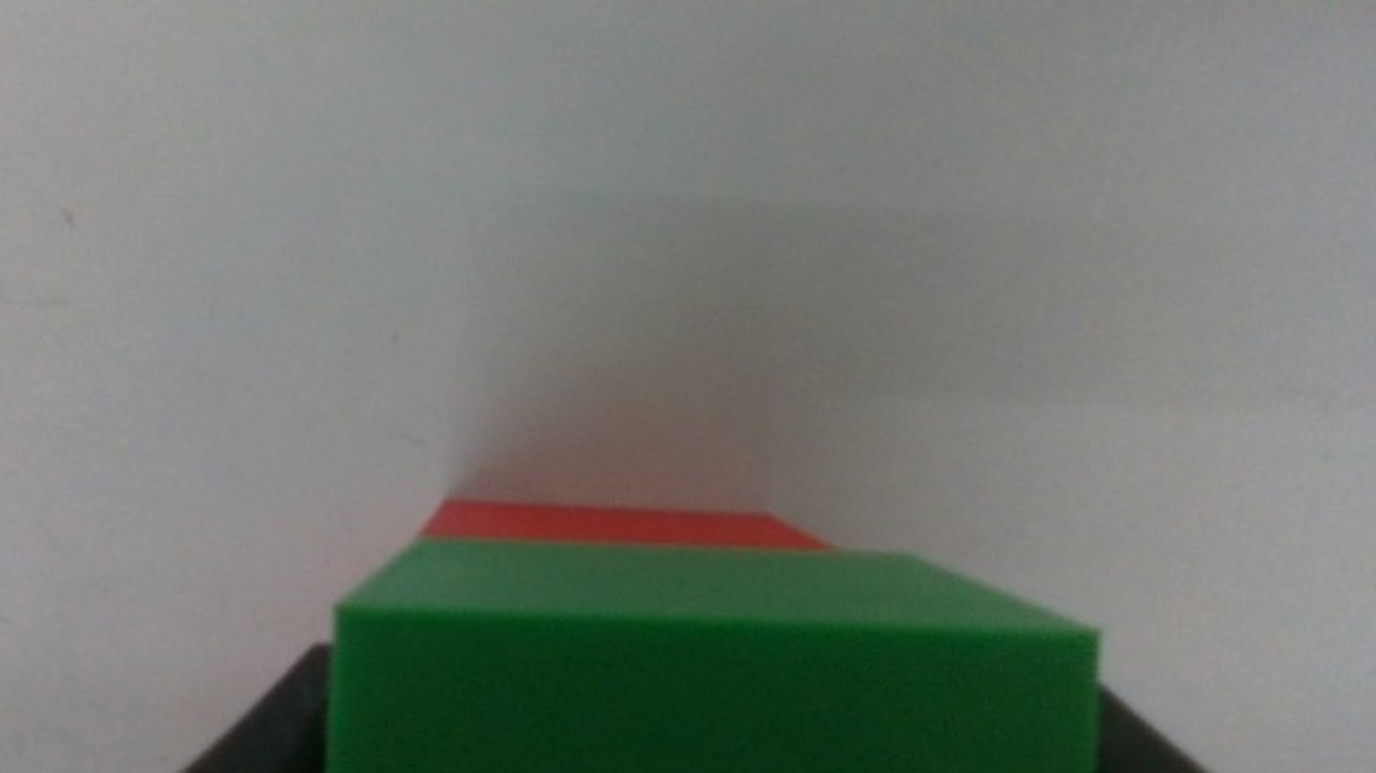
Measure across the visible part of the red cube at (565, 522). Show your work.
True span: about 5.4 cm
Endpoints: (432, 518), (801, 530)
Span in the image = sqrt((801 - 432)^2 + (530 - 518)^2) = 369 px
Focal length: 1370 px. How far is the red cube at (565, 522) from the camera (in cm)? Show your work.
Depth = focal length * true span / span in the image = 1370 * 5.4 / 369 = 20.0 cm
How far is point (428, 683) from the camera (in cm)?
9.5
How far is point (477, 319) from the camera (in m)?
0.201
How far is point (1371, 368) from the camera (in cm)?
20.8
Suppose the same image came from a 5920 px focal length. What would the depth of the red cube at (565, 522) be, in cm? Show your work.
Depth = focal length * true span / span in the image = 5920 * 5.4 / 369 = 86.6 cm
